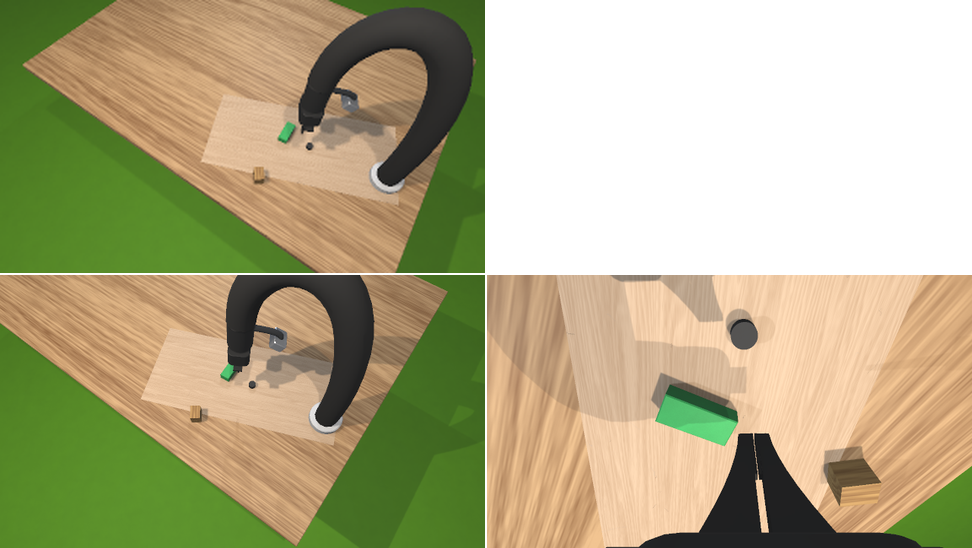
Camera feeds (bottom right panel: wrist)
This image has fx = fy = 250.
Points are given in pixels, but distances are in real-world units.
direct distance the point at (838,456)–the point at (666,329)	205 mm
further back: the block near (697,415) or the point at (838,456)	the point at (838,456)
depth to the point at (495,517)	295 mm
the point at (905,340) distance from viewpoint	203 mm
